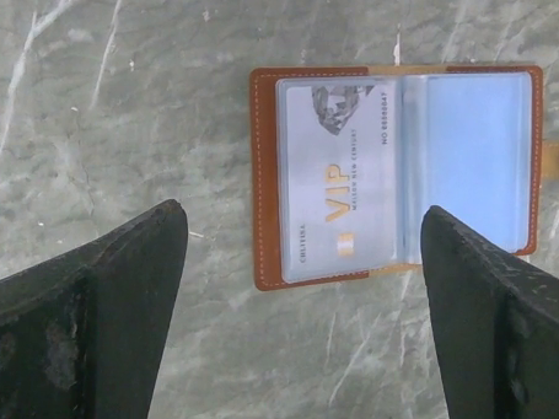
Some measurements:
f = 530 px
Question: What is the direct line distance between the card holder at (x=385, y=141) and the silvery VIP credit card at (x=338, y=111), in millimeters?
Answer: Around 28 millimeters, point to point.

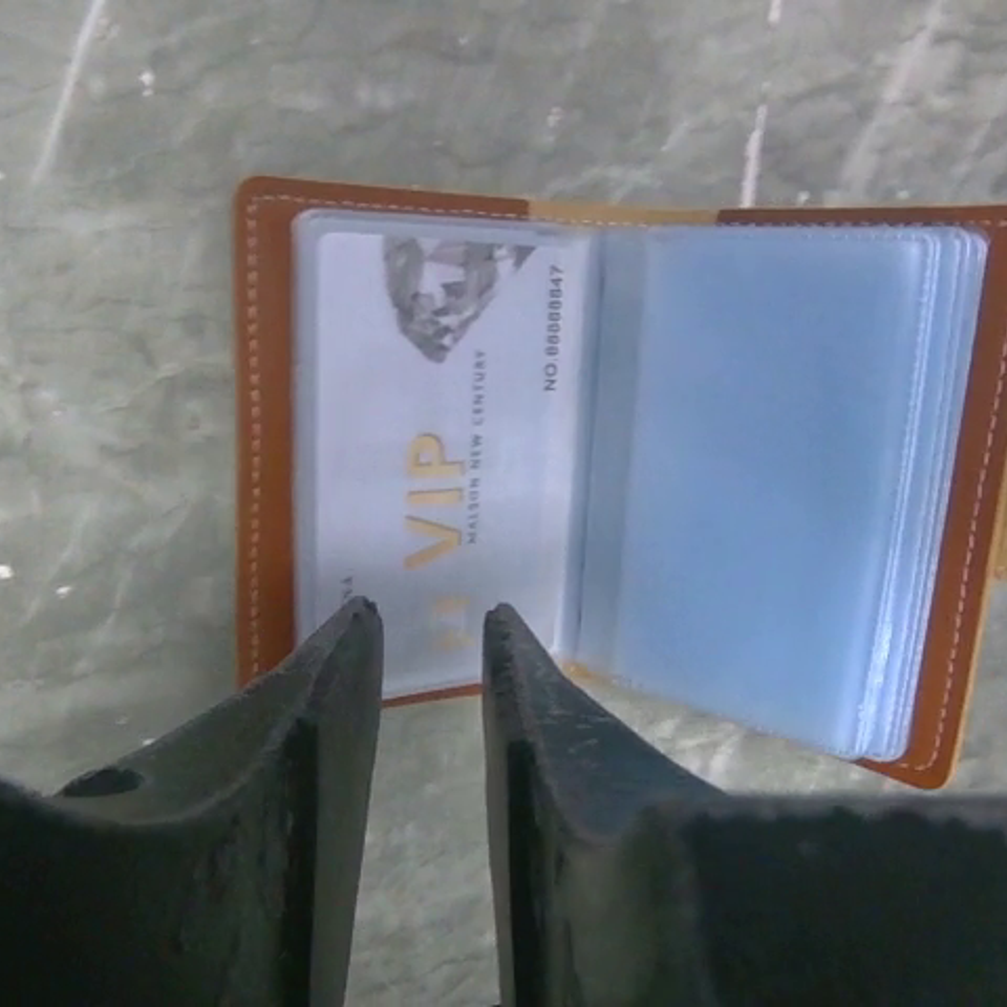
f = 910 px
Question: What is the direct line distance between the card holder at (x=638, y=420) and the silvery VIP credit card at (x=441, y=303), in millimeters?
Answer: Around 44 millimeters, point to point.

